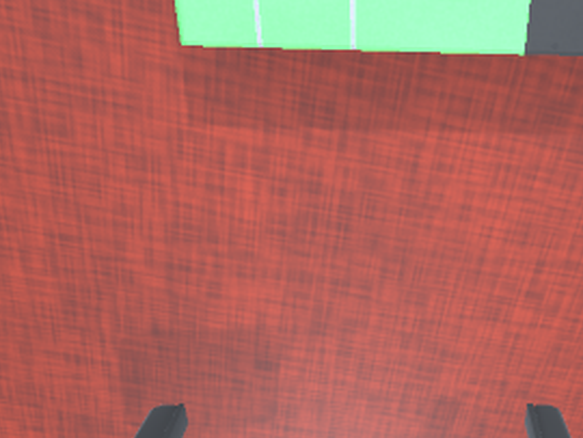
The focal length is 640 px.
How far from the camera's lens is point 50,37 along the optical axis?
168 millimetres

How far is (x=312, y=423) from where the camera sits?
201 mm

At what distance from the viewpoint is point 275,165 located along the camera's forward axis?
170 mm

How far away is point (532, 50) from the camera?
115 millimetres

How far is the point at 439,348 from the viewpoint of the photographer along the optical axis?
0.183 m

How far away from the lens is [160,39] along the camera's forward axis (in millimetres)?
163

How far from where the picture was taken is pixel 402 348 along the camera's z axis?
185 millimetres

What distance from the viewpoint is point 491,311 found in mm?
175
